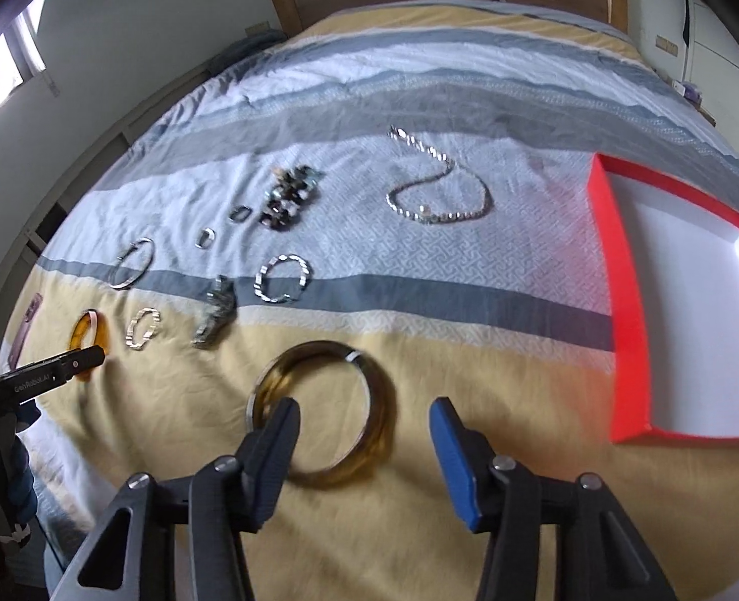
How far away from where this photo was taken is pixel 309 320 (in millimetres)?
179

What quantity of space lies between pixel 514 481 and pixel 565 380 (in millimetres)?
92

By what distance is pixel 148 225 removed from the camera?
306mm

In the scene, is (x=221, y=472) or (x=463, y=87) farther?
(x=463, y=87)

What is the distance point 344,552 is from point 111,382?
0.752 feet

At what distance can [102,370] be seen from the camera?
0.20m

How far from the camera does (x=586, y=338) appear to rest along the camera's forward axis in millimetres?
142

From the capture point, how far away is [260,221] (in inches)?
9.53

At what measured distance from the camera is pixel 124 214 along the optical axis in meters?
0.34

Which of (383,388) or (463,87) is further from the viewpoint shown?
(463,87)

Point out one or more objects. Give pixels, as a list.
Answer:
- olive bangle [326, 418]

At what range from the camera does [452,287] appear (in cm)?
17.1

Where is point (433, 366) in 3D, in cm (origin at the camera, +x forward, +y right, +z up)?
(14.7, 3.1, -3.2)

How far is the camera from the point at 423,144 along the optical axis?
0.26 m

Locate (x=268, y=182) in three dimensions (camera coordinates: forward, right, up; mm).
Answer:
(280, -99, 118)

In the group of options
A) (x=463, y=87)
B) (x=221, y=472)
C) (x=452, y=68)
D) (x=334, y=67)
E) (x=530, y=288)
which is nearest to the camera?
(x=221, y=472)

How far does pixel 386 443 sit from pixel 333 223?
0.510 ft

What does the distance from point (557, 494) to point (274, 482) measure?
8.2cm
